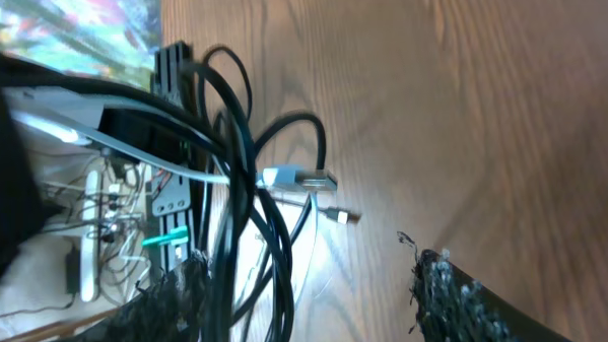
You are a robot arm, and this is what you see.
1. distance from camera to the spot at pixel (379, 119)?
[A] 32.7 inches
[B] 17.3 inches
B
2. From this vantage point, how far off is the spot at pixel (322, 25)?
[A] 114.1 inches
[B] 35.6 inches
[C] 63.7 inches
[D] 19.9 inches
D
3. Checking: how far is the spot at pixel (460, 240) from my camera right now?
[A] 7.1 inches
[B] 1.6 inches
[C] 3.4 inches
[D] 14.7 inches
D
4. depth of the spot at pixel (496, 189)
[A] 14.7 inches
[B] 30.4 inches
A
